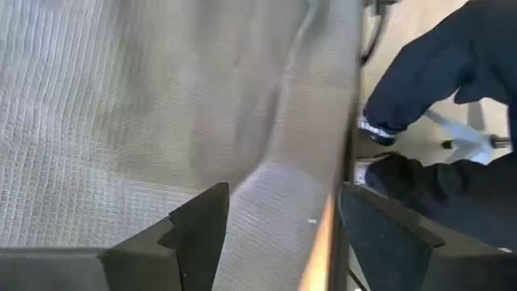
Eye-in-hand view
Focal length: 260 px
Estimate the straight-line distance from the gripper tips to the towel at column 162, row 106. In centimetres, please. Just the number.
12.5
